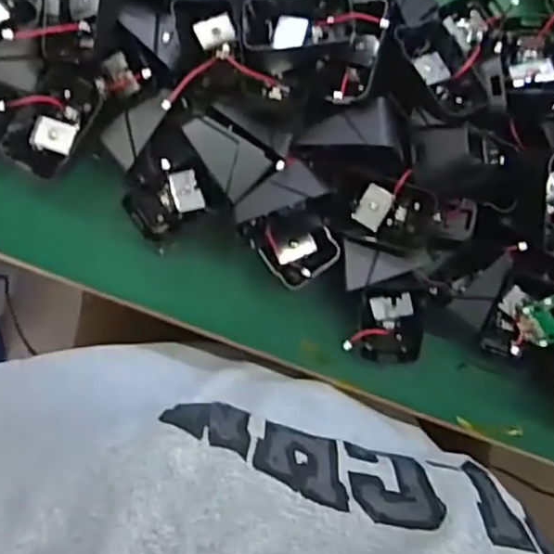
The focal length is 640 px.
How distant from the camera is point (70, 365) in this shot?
1.466 feet

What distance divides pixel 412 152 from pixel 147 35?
191 millimetres

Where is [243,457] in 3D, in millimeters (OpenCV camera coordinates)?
(-15, 77, 298)

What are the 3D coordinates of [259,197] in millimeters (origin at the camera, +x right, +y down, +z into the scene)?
(-12, -55, 420)

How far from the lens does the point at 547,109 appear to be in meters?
0.430

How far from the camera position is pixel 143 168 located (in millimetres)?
433

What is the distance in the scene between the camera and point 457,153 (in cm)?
39.6

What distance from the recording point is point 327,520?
0.285 meters

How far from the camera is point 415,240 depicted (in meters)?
0.432

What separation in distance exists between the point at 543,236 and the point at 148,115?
26.7 centimetres

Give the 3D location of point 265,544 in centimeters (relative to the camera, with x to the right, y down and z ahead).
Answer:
(-0.4, 9.7, 25.6)

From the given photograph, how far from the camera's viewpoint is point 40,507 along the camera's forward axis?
22.9cm

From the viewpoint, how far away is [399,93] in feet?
1.384

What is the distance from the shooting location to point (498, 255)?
1.468 ft
